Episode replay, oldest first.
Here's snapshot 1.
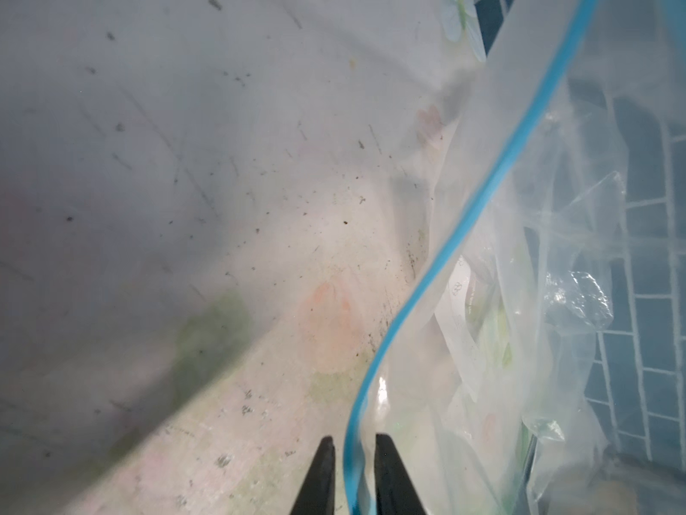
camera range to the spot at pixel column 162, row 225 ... 109 mm
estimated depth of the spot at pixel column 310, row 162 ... 153 mm
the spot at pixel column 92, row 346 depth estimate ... 93 mm
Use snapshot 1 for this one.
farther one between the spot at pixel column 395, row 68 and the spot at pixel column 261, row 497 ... the spot at pixel column 395, row 68
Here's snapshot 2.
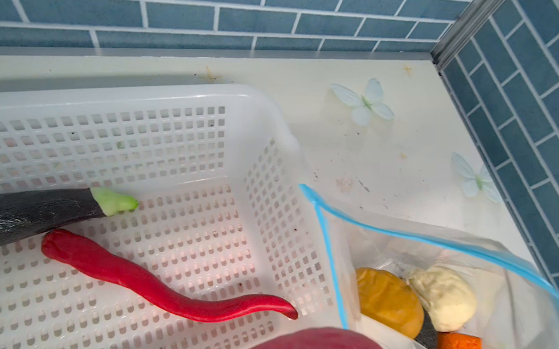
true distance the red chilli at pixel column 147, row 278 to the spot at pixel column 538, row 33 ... 693 mm
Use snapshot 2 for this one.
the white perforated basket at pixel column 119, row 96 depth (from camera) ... 263 mm
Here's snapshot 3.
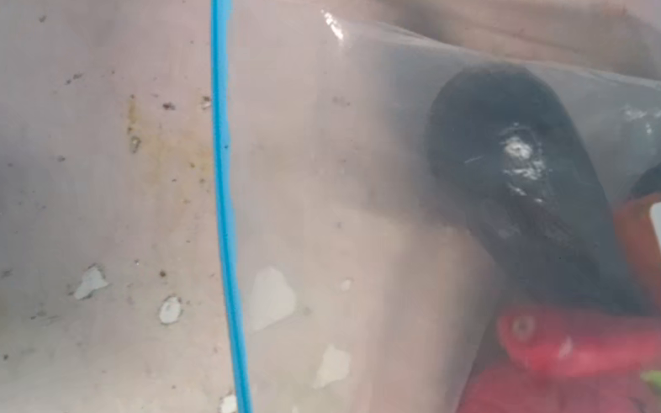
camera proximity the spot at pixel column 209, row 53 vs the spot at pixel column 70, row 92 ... the spot at pixel column 70, row 92
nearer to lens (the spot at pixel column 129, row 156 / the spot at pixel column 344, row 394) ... the spot at pixel column 129, row 156
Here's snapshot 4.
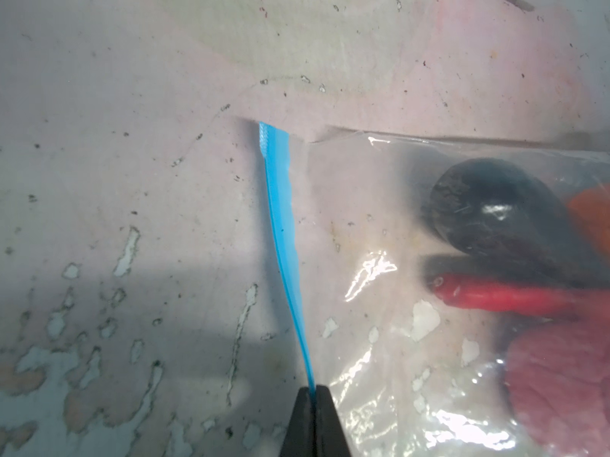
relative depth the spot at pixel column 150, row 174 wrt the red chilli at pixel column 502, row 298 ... -33 mm
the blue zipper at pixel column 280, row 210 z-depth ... 112 mm
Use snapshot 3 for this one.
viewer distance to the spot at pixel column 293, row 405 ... 178 mm
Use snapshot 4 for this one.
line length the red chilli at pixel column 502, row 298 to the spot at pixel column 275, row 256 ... 123 mm
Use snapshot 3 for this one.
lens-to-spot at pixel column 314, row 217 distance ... 177 mm
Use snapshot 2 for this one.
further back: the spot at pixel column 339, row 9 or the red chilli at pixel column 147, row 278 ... the spot at pixel column 339, row 9
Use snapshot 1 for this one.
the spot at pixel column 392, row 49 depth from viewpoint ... 205 mm
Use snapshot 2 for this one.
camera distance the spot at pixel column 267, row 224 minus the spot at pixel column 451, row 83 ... -343 mm
